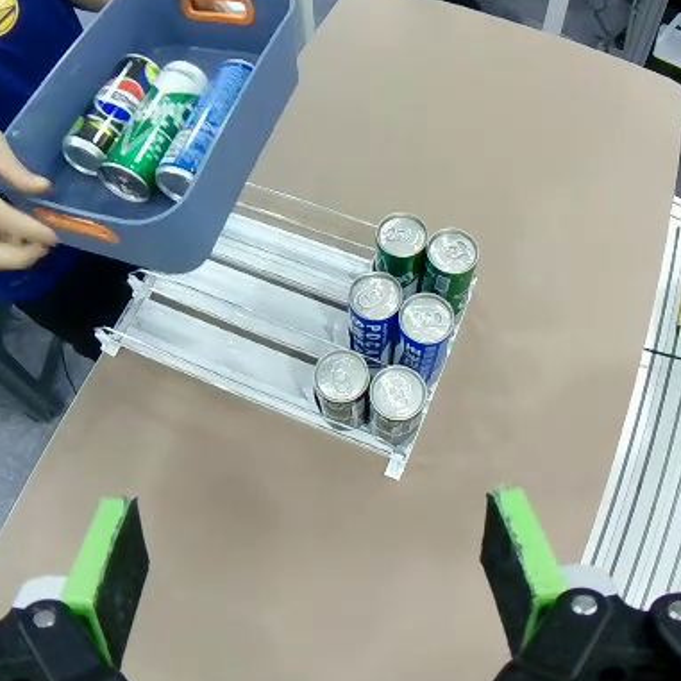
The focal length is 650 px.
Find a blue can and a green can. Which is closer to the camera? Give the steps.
Blue can: at (179, 167), depth ≈ 50.3 cm
Green can: at (453, 254), depth ≈ 61.3 cm
Depths: 50.3 < 61.3
Answer: blue can
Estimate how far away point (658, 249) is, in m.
0.761
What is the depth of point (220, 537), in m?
0.646
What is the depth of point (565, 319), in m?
0.729
